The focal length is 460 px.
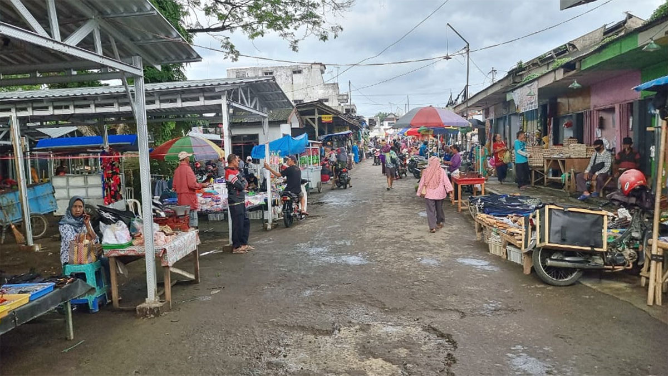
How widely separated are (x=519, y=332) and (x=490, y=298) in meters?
1.05

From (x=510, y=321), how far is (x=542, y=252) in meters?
1.59

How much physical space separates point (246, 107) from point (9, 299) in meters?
6.45

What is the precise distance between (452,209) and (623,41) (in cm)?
565

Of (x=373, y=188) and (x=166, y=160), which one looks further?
(x=373, y=188)

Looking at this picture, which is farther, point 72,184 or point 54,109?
point 72,184

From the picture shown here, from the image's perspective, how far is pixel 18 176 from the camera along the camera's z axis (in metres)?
9.41

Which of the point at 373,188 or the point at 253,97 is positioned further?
the point at 373,188

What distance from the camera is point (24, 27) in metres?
5.23

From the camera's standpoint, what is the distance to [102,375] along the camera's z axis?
3.91 meters

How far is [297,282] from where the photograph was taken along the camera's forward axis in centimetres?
648

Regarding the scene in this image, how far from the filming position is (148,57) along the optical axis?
20.0ft

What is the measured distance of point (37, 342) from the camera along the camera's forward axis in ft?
15.5

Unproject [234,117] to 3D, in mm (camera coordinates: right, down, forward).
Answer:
(-2470, -1744, 11477)

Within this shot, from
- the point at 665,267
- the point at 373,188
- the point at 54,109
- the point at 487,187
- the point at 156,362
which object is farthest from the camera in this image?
the point at 373,188

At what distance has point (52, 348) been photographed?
4543 millimetres

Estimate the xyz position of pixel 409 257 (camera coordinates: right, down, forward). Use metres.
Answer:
(1.26, 1.15, 7.68)

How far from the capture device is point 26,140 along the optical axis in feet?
42.0

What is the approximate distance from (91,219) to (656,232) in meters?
6.85

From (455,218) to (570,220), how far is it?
555 cm

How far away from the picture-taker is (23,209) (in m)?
9.64

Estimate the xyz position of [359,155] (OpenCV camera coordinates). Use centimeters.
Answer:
(247, -313, 4397)

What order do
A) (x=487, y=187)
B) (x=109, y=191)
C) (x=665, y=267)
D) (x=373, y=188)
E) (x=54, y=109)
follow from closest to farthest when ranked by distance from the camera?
(x=665, y=267) < (x=54, y=109) < (x=109, y=191) < (x=487, y=187) < (x=373, y=188)
